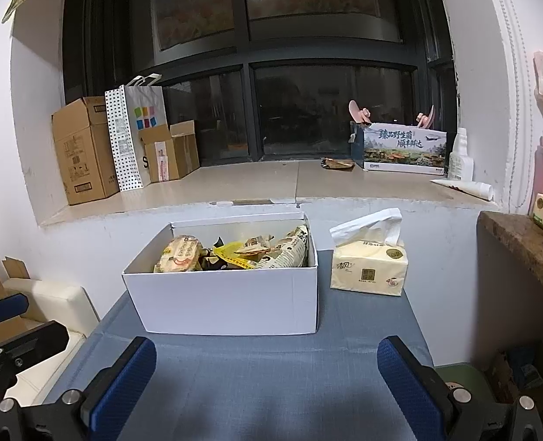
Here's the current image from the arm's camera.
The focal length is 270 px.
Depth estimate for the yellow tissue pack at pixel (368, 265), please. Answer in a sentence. I'd estimate 42.9cm.
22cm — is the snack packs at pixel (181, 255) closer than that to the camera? no
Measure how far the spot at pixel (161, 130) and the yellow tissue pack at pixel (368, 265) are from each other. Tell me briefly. Somewhere around 80.4cm.
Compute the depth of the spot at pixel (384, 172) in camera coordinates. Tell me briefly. Somewhere near 80.1cm.
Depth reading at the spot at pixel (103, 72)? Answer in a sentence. The depth is 99.2cm.
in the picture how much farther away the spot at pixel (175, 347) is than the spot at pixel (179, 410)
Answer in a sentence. The spot at pixel (175, 347) is 10.5cm farther back.
